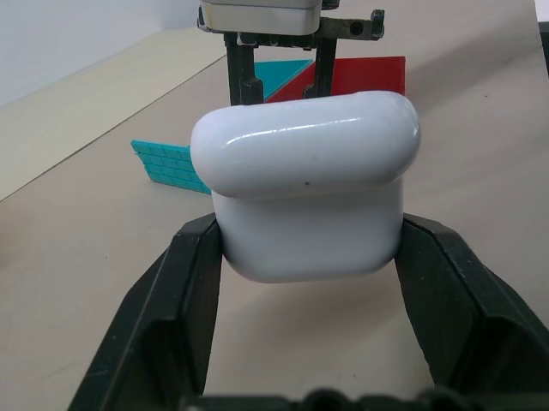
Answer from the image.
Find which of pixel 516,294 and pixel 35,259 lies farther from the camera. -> pixel 35,259
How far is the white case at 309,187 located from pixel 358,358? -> approximately 5.8 centimeters
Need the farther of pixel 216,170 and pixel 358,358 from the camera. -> pixel 358,358
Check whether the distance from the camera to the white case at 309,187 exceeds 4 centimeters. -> yes
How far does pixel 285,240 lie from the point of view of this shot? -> approximately 8.6 centimeters
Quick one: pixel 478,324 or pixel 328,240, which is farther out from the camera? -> pixel 328,240
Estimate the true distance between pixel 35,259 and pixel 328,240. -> approximately 18.7 centimeters
